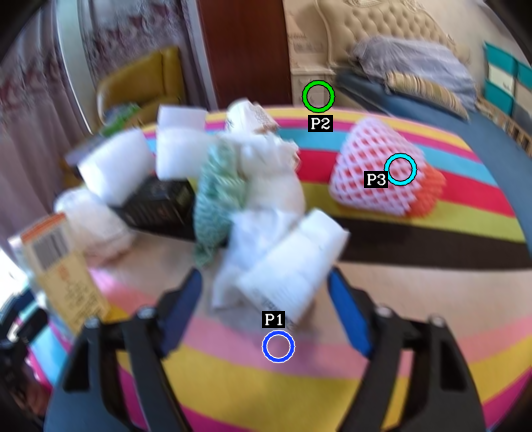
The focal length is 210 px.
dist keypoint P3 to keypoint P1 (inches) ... 5.8
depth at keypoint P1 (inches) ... 4.3
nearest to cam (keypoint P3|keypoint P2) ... keypoint P3
